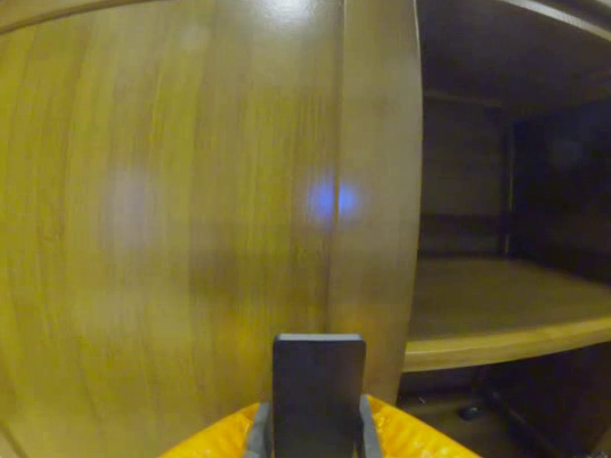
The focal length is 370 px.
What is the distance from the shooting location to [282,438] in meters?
0.13

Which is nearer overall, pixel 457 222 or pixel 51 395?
pixel 51 395

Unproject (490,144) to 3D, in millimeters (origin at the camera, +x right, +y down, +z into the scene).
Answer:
(327, -170, 568)

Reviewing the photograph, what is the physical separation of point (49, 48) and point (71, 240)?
134 mm

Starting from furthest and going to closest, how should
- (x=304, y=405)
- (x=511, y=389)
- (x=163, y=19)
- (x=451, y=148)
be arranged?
1. (x=451, y=148)
2. (x=511, y=389)
3. (x=163, y=19)
4. (x=304, y=405)

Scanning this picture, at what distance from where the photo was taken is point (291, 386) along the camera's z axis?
0.425ft

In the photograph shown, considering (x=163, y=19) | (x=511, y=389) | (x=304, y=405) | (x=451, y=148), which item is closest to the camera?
(x=304, y=405)

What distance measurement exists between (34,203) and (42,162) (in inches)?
1.00

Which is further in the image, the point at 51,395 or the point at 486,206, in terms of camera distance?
the point at 486,206

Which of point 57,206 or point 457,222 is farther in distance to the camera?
point 457,222

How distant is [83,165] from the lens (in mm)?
158

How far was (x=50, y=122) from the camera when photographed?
155mm

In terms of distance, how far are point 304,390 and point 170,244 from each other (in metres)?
0.10

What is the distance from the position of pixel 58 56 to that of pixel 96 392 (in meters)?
0.22

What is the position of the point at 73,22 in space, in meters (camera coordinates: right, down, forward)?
(-0.140, -0.141, 0.151)

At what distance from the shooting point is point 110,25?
6.02 inches

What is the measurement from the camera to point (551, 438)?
1.012ft

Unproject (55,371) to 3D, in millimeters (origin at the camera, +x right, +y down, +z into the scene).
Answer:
(-149, 97, 164)

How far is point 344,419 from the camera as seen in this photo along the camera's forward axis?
0.13m

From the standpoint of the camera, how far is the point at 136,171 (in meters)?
0.16

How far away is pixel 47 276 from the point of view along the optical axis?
16.0 centimetres

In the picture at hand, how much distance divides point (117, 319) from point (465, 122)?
0.60 m

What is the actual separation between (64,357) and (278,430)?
132mm
